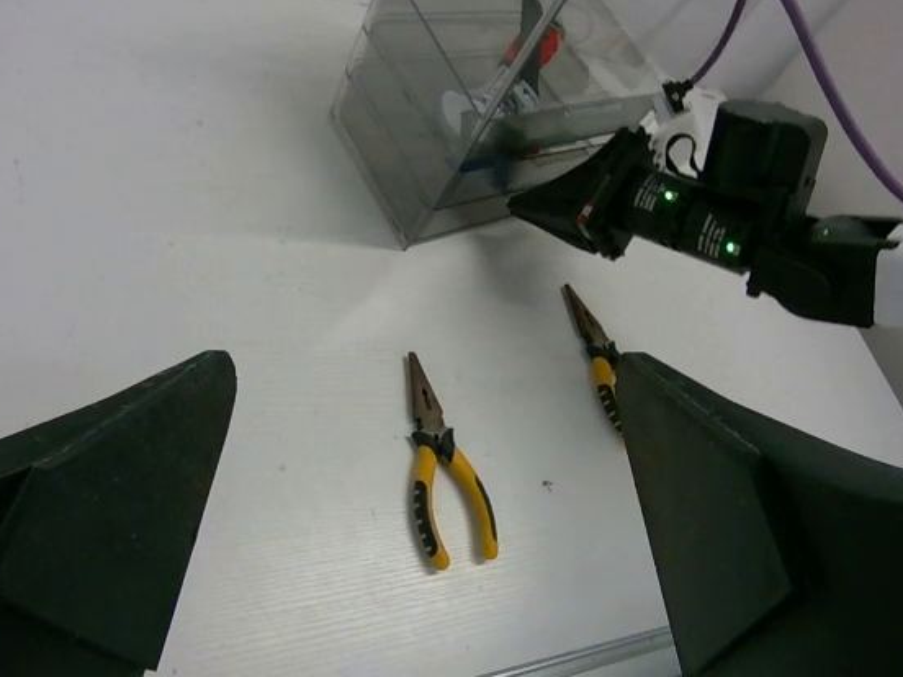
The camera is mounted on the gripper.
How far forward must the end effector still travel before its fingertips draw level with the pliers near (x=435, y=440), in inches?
5.1 inches
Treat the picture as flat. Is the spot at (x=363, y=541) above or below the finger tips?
below
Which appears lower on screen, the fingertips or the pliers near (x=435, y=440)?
the pliers near (x=435, y=440)
